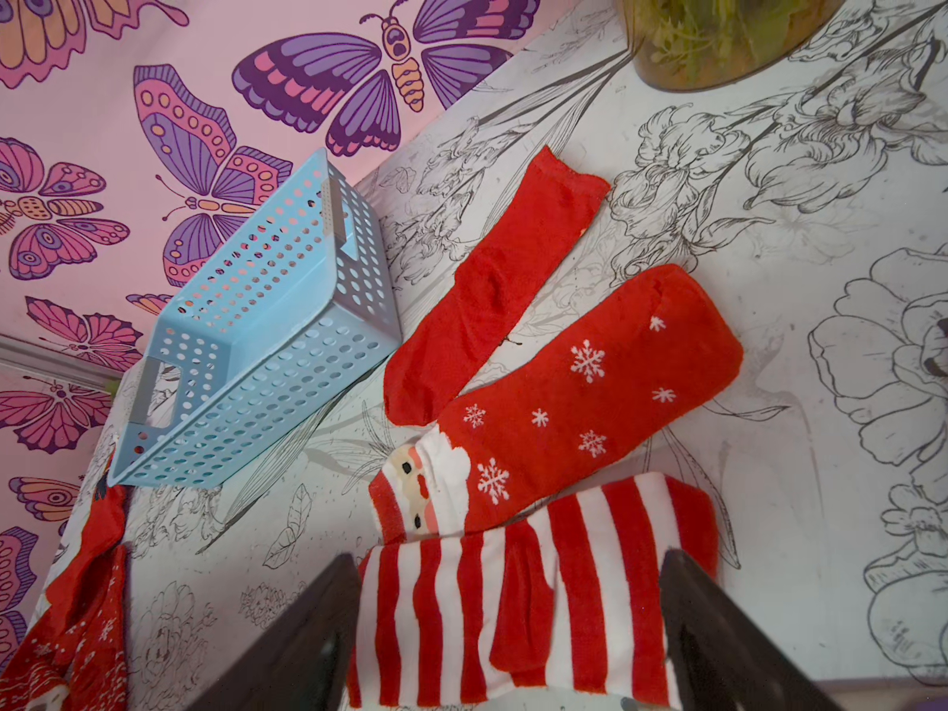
<question>How far away from the fingertips is the red-white striped sock @ (571, 585)? [cm]</question>
<answer>Distance is 11.5 cm.</answer>
